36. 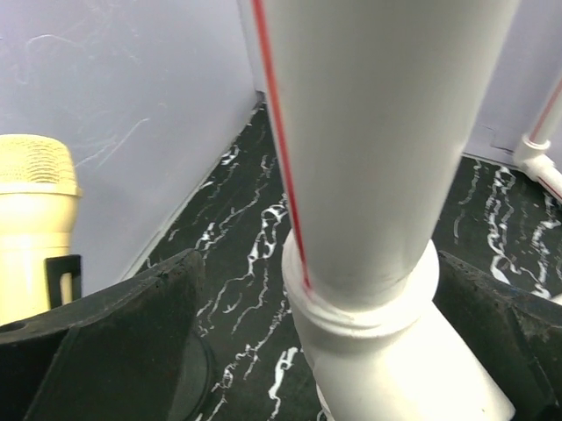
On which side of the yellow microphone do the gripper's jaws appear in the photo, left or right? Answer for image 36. Right
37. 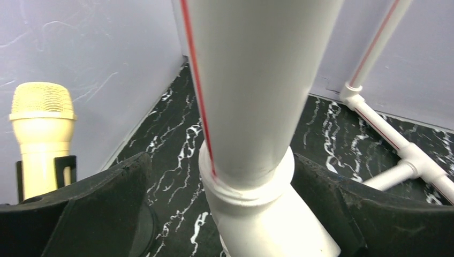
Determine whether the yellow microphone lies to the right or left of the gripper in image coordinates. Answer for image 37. Left
